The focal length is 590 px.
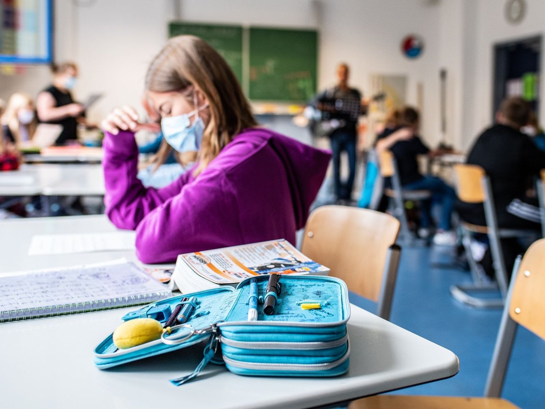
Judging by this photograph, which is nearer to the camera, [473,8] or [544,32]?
[544,32]

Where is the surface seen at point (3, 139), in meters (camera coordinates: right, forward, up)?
(-2.02, 4.52, 0.49)

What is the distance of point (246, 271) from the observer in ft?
3.27

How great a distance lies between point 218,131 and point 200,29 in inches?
252

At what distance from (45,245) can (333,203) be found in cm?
519

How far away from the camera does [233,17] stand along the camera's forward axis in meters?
7.56

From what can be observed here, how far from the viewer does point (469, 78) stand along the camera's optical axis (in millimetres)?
7445

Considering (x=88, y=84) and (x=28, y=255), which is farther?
(x=88, y=84)

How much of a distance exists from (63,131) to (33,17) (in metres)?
1.16

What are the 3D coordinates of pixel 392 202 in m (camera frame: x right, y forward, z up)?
(1.18, 5.76, 0.02)

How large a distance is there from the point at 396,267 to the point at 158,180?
118 centimetres

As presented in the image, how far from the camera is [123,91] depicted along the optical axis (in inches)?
291

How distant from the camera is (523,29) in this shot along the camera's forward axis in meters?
6.52

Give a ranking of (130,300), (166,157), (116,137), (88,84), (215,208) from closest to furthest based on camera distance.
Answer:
1. (130,300)
2. (215,208)
3. (116,137)
4. (166,157)
5. (88,84)

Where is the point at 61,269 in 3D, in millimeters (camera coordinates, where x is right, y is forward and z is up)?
(-398, 1132, -123)

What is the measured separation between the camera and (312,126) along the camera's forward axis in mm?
7200

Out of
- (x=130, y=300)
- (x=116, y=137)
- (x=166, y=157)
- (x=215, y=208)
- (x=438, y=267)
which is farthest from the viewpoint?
(x=438, y=267)

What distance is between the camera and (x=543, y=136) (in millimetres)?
4354

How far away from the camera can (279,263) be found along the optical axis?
3.41ft

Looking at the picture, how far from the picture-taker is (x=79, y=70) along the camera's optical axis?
285 inches

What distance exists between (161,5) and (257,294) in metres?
7.27

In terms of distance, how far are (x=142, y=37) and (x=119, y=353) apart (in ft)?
23.7

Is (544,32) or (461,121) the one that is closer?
(544,32)
